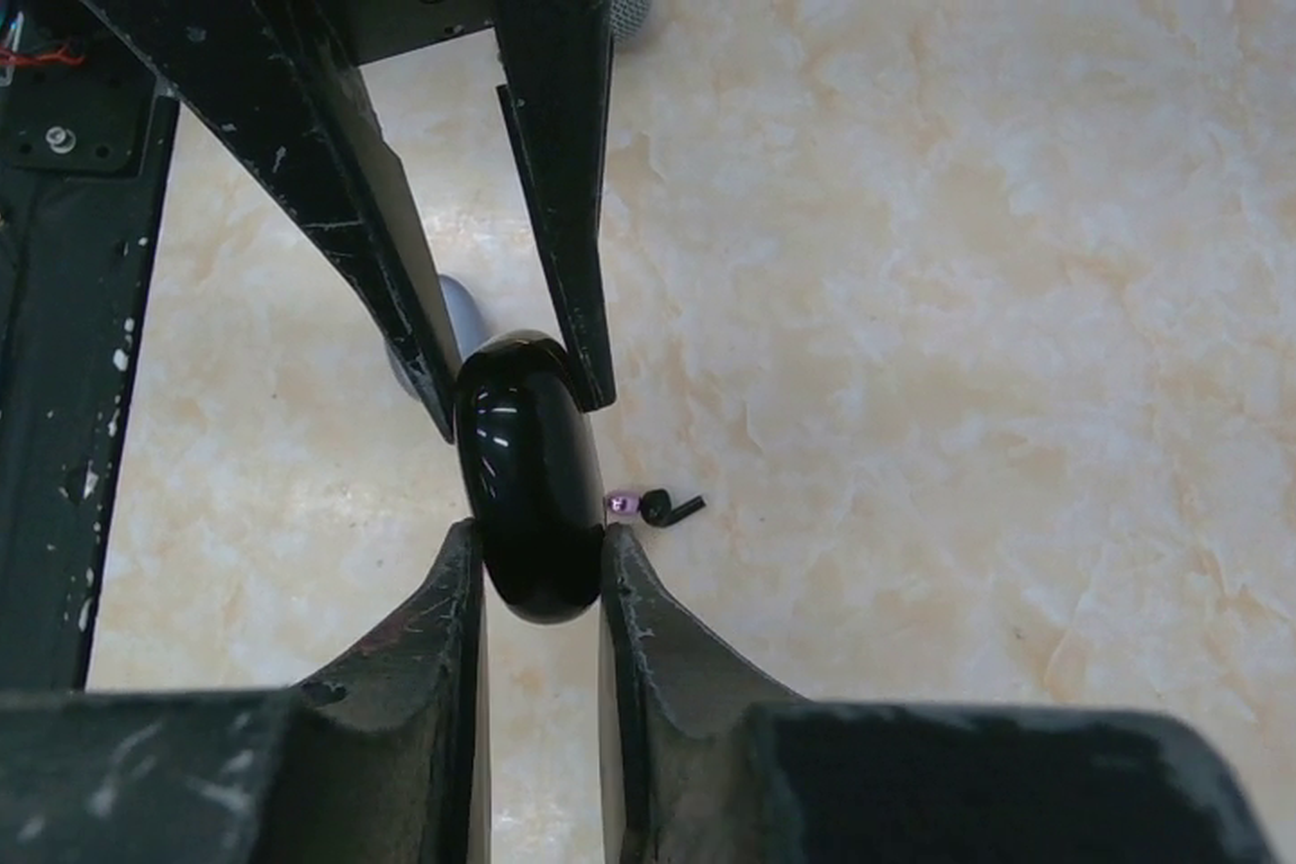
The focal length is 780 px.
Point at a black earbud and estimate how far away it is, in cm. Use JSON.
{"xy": [661, 513], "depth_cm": 36.7}
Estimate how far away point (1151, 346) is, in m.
0.385
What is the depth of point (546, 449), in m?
0.132
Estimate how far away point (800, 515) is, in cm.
37.3
